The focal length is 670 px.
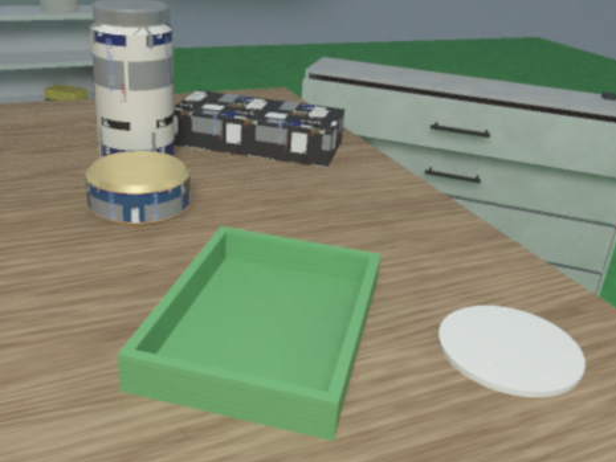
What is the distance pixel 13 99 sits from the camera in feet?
6.859

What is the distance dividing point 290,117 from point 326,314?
307 millimetres

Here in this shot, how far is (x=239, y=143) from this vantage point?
68.8 centimetres

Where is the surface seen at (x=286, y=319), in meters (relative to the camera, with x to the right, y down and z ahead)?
(-0.014, 0.057, 0.430)

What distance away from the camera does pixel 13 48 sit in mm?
2061

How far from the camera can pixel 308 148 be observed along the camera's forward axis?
0.674 m

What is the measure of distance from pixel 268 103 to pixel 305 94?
3.194ft

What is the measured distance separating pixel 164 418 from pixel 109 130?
1.105ft

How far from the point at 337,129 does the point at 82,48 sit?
5.634 ft

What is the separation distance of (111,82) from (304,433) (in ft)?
1.226

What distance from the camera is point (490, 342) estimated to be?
1.389 ft

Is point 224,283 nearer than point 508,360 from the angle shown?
No

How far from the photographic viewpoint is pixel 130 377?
0.356 m

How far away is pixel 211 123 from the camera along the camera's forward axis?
685mm

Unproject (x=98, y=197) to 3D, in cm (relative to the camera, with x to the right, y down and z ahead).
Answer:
(-16.6, -2.6, 52.8)

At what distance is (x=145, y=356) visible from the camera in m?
0.351

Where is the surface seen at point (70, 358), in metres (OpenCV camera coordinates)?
(-0.137, 0.073, 0.383)

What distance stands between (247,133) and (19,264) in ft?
0.927

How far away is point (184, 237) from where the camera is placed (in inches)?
20.65
